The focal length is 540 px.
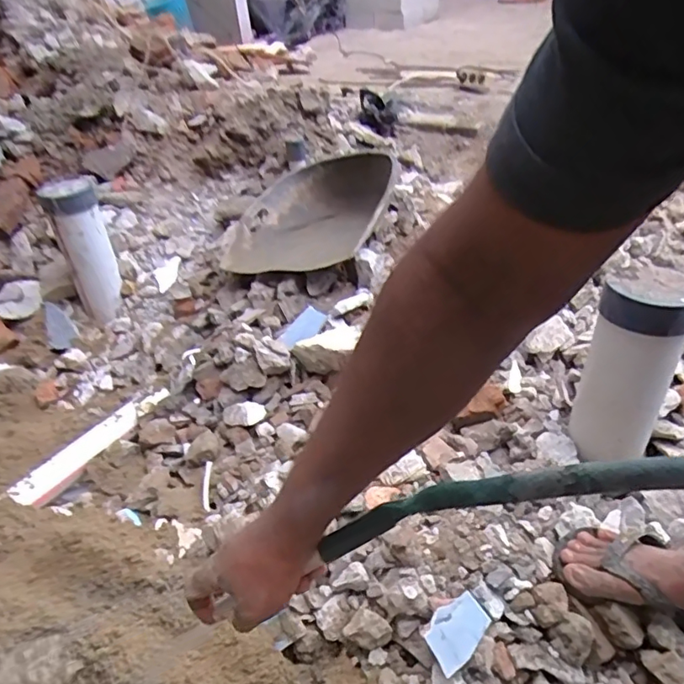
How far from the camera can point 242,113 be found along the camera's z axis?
67.09 inches

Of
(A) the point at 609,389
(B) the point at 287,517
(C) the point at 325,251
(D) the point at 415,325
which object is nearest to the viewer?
(D) the point at 415,325

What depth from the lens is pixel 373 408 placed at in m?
0.338

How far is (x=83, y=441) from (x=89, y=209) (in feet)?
2.075

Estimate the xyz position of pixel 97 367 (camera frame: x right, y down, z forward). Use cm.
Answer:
(-61.4, 6.3, 137.6)

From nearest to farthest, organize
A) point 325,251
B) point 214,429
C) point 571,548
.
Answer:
point 571,548 < point 214,429 < point 325,251

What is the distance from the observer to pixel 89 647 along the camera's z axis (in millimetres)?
671

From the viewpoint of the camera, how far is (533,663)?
0.609 metres

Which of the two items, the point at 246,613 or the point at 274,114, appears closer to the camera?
the point at 246,613

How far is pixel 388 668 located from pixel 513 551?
0.689 ft

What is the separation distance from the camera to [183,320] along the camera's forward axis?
1.355 meters

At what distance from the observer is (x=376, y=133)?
1873 mm

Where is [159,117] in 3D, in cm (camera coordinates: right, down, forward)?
(-55.6, -68.6, 168.3)

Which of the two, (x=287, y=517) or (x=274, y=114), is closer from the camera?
(x=287, y=517)

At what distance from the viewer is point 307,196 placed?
142.6cm

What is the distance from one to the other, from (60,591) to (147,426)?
34.1 cm

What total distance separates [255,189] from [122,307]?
0.556 meters

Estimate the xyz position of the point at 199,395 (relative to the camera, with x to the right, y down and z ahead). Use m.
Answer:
(-0.285, 0.106, 1.094)

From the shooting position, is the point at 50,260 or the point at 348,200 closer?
the point at 348,200

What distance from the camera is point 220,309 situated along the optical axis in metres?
1.270

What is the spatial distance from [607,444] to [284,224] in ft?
3.149

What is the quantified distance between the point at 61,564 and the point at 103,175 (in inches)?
47.08

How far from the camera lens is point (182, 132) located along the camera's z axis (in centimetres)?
167.7
